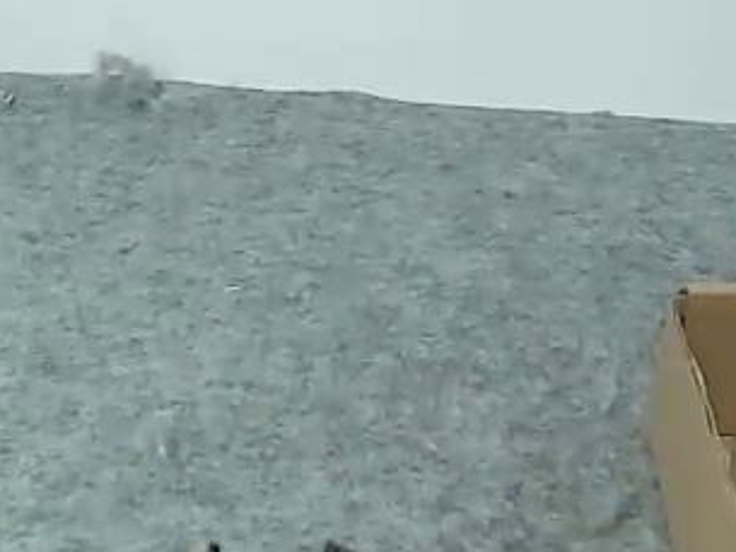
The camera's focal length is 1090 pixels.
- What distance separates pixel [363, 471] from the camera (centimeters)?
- 31.3 centimeters.
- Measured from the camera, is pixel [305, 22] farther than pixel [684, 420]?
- Yes.
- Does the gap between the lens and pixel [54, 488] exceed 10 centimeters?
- Yes.
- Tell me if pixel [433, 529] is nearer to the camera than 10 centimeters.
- No.
